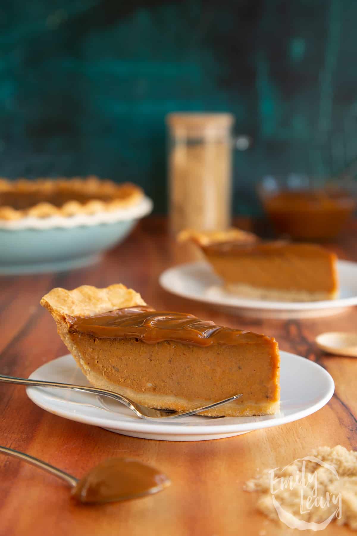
I want to know how far the glass jar is from the camera. Give it in feet. Format: JSON
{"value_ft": 4.0}

How far into the scene is the jar lid, counting from the camera in feet? Format: JSON
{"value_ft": 4.0}

what is distance of the caramel topping on pie @ (158,327) to the camera
Give it in feet. Format: JSON
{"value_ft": 1.9}

how far is the jar lid @ (199,121) from the white ceramic plate @ (122,420) in real life
Give it in feet. Format: JSON
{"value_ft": 2.4}

